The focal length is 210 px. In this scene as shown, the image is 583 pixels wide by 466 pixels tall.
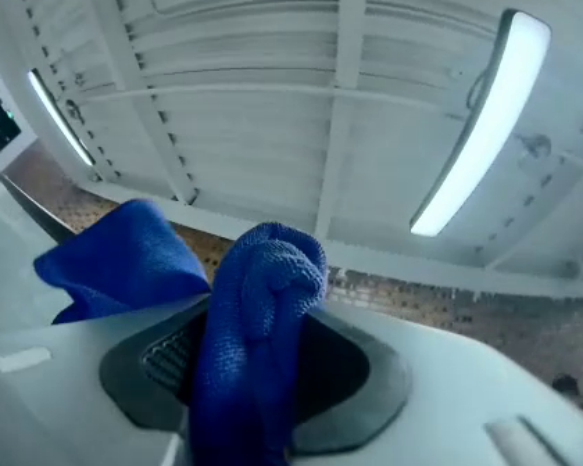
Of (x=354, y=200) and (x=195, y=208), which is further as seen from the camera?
(x=195, y=208)

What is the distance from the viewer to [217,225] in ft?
5.99

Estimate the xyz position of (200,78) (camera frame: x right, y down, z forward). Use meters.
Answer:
(-0.498, -0.870, 0.926)

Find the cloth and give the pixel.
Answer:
(264, 290)

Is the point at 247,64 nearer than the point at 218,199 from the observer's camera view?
Yes

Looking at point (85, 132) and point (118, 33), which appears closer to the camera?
point (118, 33)

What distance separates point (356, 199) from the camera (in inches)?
57.24

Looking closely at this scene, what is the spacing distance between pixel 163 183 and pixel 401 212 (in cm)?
215.8

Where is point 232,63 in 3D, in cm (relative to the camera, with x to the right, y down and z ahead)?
(-28.0, -86.4, 83.9)

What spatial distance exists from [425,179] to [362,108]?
0.61 metres

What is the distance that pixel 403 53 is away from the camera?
2.147ft

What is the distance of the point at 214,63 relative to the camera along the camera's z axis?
33.32 inches

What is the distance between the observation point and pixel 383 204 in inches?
56.54

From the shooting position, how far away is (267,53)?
78.1cm

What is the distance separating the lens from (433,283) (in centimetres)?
147.5

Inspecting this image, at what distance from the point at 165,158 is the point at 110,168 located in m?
1.24

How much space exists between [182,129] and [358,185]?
1.29 metres

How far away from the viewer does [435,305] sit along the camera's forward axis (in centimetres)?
140.4
